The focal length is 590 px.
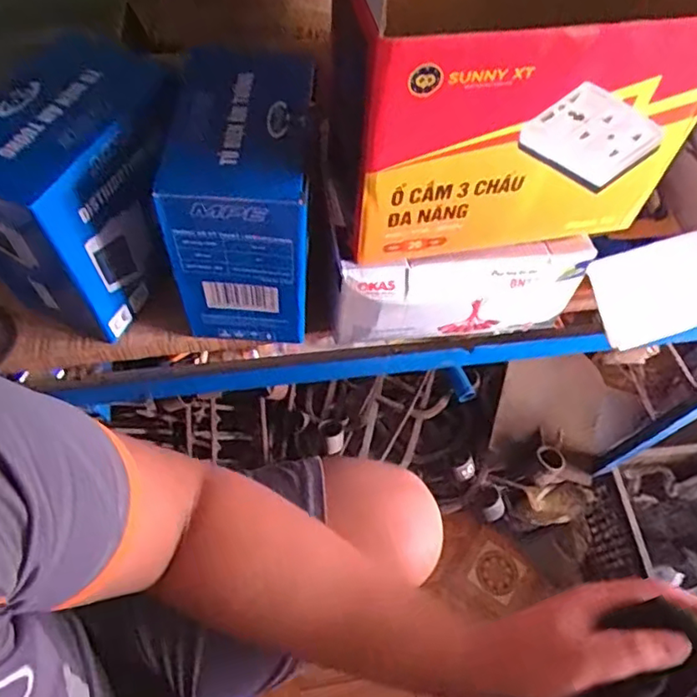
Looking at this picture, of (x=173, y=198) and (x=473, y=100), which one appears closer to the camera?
(x=473, y=100)

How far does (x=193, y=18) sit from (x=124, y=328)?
258mm

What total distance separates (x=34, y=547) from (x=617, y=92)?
0.381m

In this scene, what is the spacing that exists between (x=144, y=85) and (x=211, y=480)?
282 mm

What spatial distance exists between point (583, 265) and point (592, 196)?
0.056 meters

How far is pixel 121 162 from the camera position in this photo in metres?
0.406

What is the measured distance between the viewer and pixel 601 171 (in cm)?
39.9

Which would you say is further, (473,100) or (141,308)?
(141,308)

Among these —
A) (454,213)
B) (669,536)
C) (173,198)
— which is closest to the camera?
(173,198)

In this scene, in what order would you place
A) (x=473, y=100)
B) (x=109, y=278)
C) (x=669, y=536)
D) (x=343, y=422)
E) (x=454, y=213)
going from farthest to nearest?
1. (x=669, y=536)
2. (x=343, y=422)
3. (x=109, y=278)
4. (x=454, y=213)
5. (x=473, y=100)

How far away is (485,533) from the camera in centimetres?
114.9

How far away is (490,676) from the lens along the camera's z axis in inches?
14.42

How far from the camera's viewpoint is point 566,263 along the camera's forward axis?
1.468 ft

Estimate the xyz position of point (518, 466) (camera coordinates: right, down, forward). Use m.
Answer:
(0.299, 0.208, 1.028)

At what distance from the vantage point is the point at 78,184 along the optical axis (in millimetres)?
379

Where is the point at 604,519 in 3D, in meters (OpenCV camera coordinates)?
(0.454, 0.303, 1.038)

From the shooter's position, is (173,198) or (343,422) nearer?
(173,198)

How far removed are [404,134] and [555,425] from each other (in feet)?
2.685

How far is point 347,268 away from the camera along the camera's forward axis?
423 mm

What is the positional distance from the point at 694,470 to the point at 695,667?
827mm

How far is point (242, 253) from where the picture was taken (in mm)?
404

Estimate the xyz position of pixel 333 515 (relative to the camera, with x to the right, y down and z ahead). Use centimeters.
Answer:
(-1.2, 13.9, 48.7)

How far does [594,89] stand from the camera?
1.098 feet
